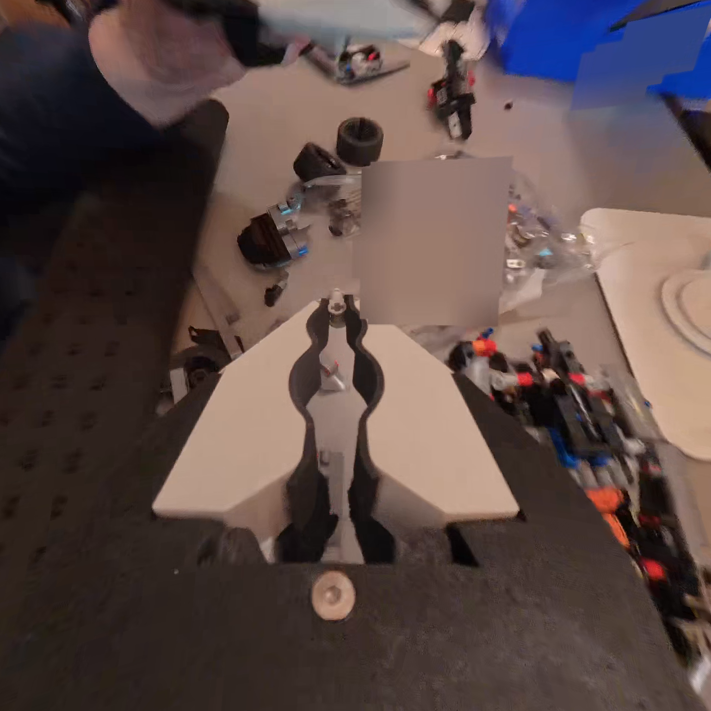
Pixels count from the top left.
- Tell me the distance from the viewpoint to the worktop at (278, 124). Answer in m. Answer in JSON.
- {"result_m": 0.362}
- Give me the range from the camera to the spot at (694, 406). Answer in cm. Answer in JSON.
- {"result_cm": 27.6}
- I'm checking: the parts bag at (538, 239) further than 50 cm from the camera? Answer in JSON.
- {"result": false}
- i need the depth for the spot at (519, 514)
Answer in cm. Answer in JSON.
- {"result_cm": 6.7}
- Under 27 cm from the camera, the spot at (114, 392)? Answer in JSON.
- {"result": true}
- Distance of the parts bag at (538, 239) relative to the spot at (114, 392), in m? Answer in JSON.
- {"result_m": 0.291}
